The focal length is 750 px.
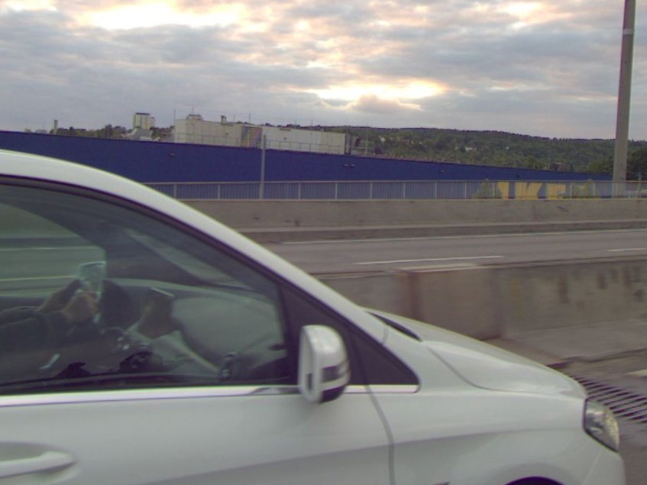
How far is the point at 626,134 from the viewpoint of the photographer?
4692 centimetres

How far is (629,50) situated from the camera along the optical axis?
4647 cm

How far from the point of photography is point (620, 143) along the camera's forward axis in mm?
47061

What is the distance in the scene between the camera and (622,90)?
46.8m

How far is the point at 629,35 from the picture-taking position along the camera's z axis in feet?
152

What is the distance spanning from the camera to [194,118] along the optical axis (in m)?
71.7

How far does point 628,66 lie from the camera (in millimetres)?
46621

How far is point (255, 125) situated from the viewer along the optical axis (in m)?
77.3
